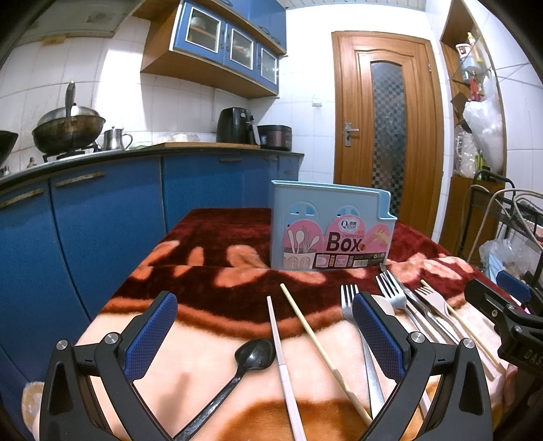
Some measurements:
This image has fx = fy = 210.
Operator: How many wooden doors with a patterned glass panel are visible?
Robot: One.
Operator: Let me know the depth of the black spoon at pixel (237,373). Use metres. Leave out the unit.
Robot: 0.124
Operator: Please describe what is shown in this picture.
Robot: The picture shows a kitchen with blue cabinets and a wooden door, where a light blue and pink box stands on a brown and cream patterned cloth behind a black spoon, chopsticks, forks and other utensils, with black and blue gripper fingers in the foreground.
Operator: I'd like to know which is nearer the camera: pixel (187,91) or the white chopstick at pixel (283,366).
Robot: white chopstick at pixel (283,366)
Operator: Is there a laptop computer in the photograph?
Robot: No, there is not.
